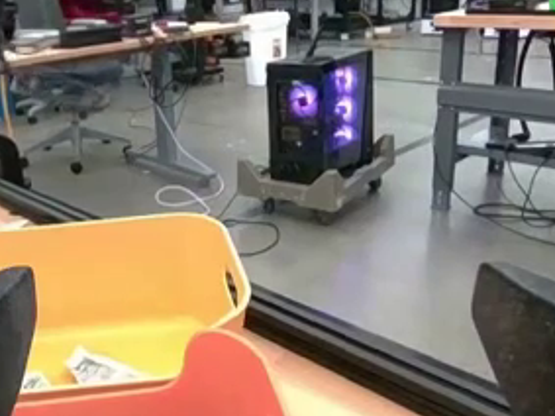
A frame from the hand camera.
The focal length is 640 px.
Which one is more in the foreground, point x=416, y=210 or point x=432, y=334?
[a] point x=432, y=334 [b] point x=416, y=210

a

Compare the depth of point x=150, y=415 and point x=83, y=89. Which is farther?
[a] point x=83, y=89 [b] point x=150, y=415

a

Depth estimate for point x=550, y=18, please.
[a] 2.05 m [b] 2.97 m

a

